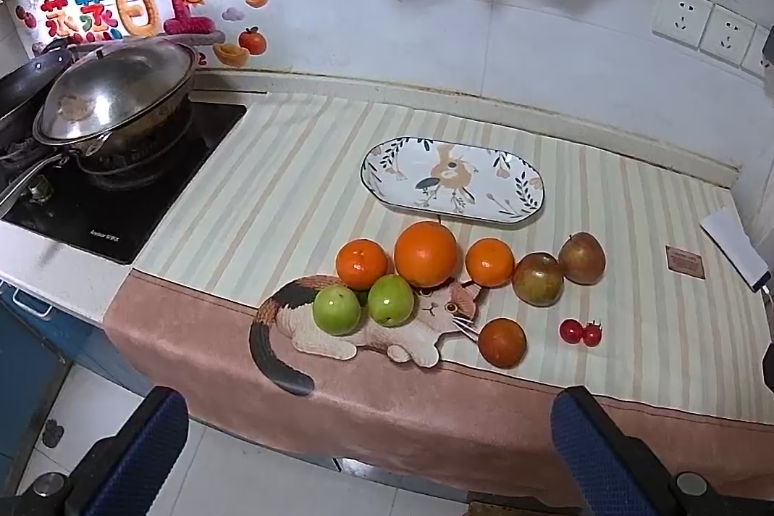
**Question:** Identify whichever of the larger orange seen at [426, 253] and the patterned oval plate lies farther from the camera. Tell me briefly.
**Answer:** That's the patterned oval plate.

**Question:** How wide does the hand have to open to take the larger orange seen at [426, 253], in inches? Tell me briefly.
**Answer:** Probably around 3.2 in.

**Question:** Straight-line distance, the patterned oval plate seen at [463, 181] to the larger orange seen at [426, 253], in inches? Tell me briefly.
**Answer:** approx 8.0 in

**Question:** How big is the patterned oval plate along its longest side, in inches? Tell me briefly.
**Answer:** Somewhere around 11.2 in.

